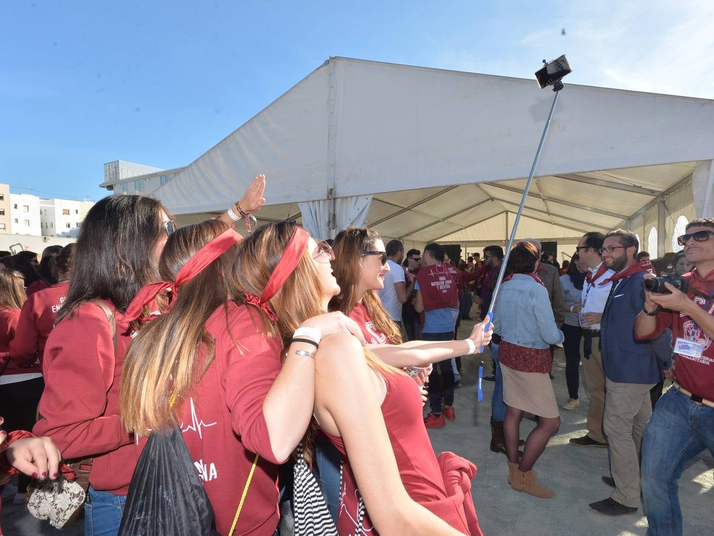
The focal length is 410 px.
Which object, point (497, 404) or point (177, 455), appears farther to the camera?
point (497, 404)

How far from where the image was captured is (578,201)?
29.4 ft

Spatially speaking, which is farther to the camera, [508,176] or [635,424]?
[508,176]

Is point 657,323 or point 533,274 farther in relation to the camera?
point 533,274

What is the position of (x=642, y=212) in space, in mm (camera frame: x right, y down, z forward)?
(5839, -1142, 8656)

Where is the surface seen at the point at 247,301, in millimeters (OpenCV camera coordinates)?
(-339, 103, 1253)

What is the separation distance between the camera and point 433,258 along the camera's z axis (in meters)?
5.11

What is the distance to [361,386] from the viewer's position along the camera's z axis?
0.97m

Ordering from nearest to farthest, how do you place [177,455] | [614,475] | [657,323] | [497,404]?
[177,455]
[657,323]
[614,475]
[497,404]

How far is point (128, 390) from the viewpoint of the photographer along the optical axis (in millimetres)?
1150

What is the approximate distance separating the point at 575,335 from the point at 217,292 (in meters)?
5.21

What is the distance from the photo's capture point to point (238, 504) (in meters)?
1.17

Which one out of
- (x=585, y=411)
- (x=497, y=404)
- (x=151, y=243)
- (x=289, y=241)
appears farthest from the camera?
(x=585, y=411)

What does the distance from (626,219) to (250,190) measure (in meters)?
10.4

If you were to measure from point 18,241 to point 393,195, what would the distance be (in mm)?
16228

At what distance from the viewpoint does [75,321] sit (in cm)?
129

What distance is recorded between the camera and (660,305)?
2.15 m

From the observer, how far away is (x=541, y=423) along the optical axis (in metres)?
3.31

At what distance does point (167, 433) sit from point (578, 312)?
203 inches

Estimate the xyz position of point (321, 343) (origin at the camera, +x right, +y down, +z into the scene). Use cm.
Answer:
(-9, 20, 107)

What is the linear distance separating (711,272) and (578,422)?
2999mm

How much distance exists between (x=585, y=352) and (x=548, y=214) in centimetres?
815

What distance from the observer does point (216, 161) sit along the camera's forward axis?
26.1ft
